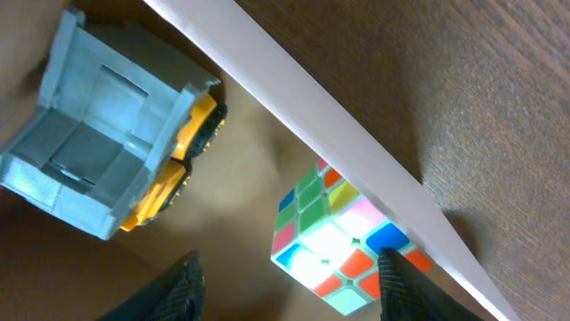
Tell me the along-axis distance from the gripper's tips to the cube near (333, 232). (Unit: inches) roughly 1.3 inches
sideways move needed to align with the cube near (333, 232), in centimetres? 2.3 centimetres to the right
